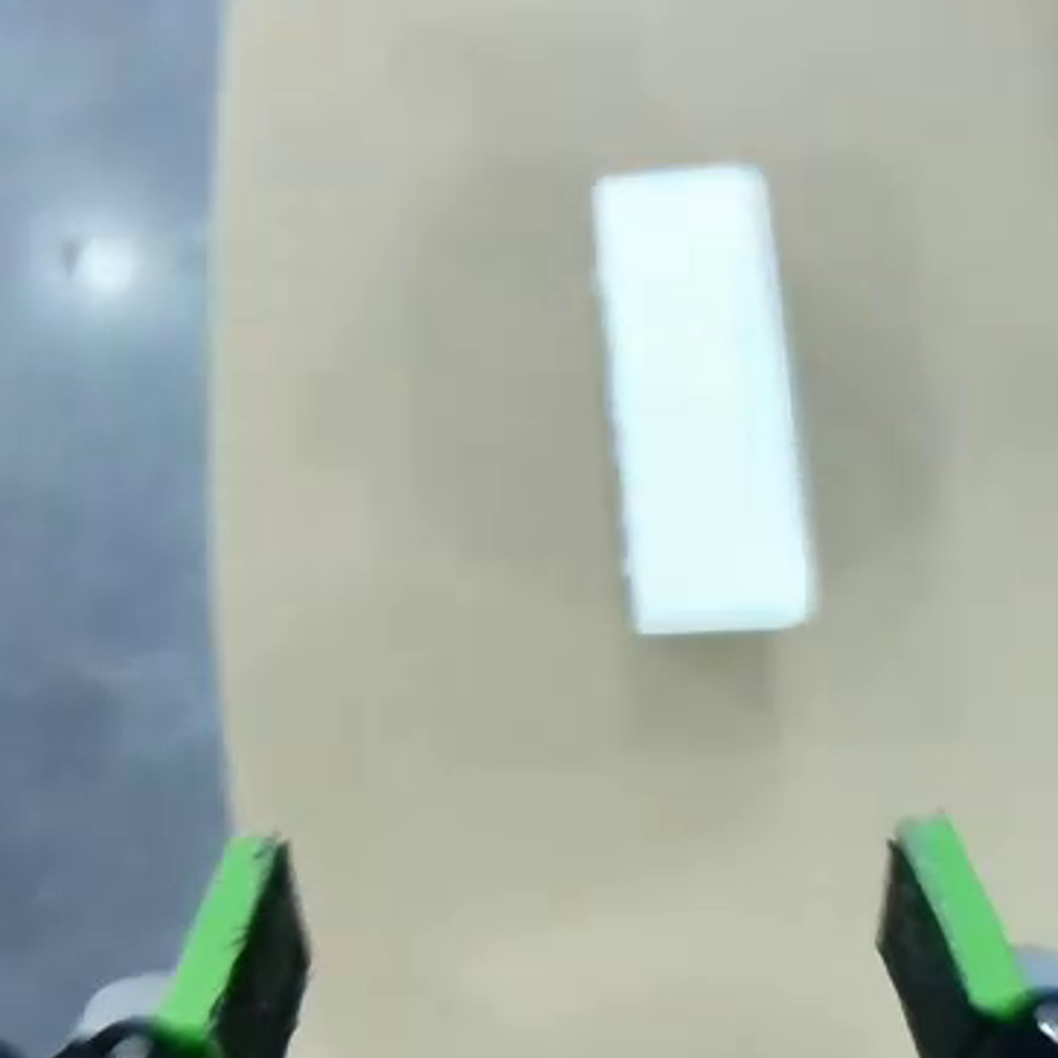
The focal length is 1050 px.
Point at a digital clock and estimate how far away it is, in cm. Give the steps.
Position in the image: (696, 399)
Edge pixels: (680, 170), (725, 633)
Apparent span = √((725 - 680)² + (633 - 170)²) = 465 px
Actual span ≈ 13.4 cm
Distance = focal length × actual span / apparent span = 1050 × 13.4 / 465 = 30.3 cm
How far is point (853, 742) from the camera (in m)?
0.358
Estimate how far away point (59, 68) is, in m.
1.127
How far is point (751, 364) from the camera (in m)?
0.286
